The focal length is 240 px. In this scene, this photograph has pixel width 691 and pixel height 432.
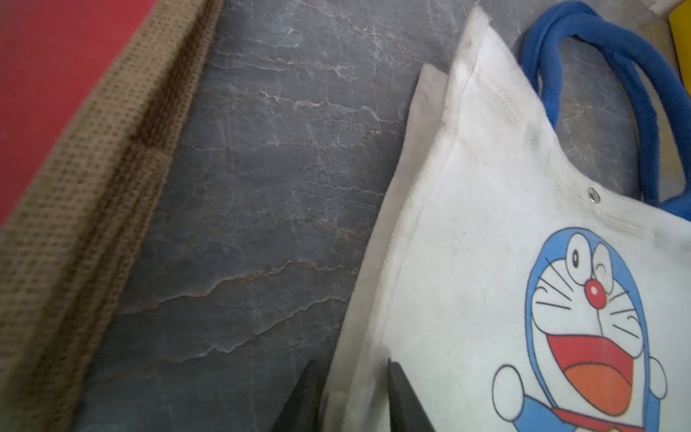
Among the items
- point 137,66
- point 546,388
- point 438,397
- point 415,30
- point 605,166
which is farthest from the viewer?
point 605,166

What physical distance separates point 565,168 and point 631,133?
14.2 cm

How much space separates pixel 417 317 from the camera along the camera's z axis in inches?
4.28

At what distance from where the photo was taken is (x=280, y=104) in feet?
0.373

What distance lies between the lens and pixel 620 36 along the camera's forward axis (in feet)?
0.716

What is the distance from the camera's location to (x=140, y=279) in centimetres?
8.5

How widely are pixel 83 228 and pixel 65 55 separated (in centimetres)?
5.3

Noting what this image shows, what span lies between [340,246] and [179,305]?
0.212ft

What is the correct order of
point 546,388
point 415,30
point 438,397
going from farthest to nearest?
point 415,30
point 546,388
point 438,397

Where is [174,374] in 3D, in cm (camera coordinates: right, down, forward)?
(-6.1, 5.2, 8.4)

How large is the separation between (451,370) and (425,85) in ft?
0.457

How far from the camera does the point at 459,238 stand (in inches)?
4.82

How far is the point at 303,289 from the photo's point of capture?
4.06 inches

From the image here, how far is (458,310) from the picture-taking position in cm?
11.5

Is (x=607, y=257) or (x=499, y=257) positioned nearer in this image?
(x=499, y=257)

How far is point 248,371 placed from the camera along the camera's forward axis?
0.091 m

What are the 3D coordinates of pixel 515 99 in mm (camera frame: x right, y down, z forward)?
(103, -67, 152)

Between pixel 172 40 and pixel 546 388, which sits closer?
pixel 172 40

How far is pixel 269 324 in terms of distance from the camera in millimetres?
96

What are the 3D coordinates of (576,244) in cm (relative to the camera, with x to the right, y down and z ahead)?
(14.1, 1.9, 15.2)

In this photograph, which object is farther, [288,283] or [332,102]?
[332,102]

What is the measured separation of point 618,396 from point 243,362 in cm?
20.8

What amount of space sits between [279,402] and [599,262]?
0.662 ft
